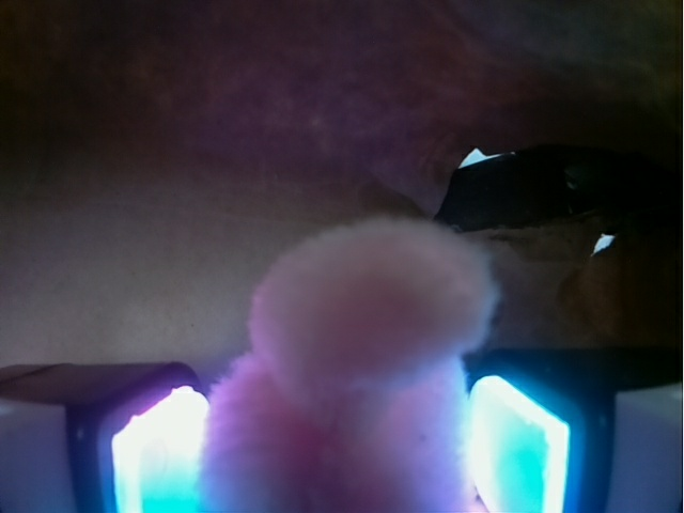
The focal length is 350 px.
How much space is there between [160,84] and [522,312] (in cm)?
9.1

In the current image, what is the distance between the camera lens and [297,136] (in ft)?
0.26

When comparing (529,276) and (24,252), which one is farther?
(529,276)

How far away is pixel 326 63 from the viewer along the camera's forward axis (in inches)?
2.61

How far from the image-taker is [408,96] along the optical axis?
7.3cm

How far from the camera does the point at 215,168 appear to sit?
0.08 m

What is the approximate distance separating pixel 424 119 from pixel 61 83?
0.07 meters

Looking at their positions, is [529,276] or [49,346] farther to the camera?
[529,276]

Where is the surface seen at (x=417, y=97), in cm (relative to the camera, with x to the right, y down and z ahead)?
(1.9, -3.4, 7.3)

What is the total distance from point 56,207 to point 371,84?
6.8 cm

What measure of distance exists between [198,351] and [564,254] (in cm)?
8.6

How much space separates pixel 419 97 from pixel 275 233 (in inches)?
1.69

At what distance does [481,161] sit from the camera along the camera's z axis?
8.4cm

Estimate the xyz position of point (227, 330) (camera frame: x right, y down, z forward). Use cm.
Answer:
(-2.1, 1.5, 7.5)

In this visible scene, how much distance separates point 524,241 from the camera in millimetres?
85

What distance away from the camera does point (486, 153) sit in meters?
0.08

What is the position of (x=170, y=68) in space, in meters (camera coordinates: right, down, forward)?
(-0.029, -0.036, 0.063)

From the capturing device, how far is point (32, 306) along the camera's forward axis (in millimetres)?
63

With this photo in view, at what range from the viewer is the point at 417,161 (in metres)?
0.09
